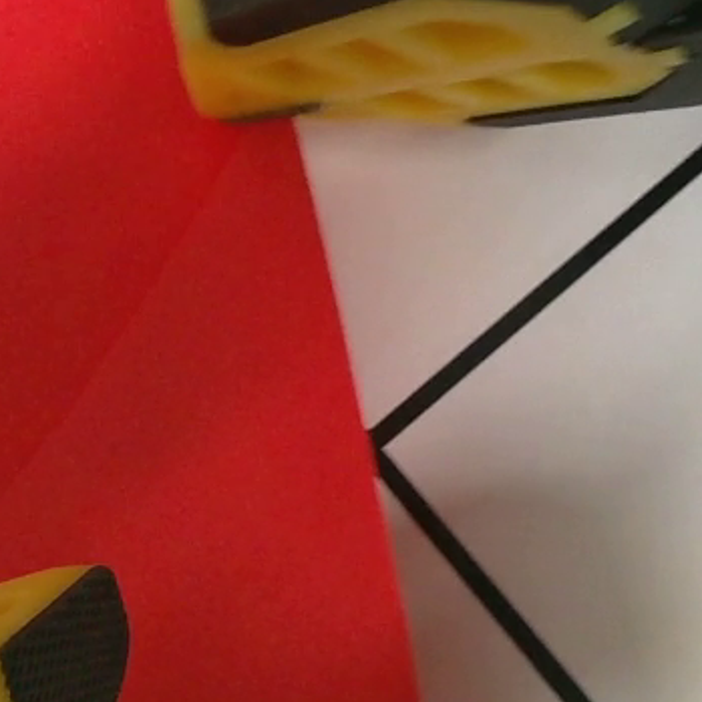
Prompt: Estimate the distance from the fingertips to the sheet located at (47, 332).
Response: approximately 9.4cm

